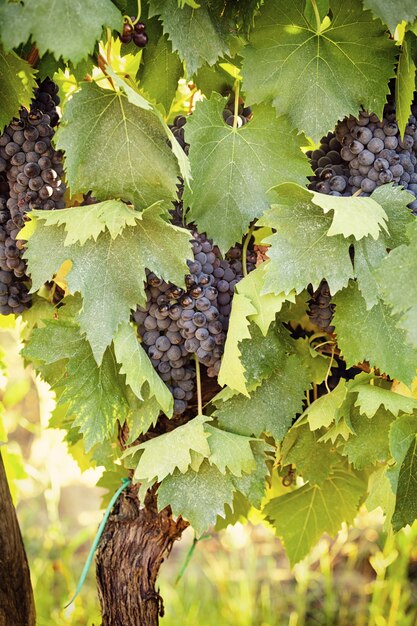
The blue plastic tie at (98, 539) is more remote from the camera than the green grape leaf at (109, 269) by 0.195m.
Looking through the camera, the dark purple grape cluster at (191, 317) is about 0.989m away.
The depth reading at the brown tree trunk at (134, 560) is 1.143m.
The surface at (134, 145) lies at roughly 0.963m from the camera.
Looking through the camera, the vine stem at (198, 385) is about 1.029m away.
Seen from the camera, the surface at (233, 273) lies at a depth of 1.027m.
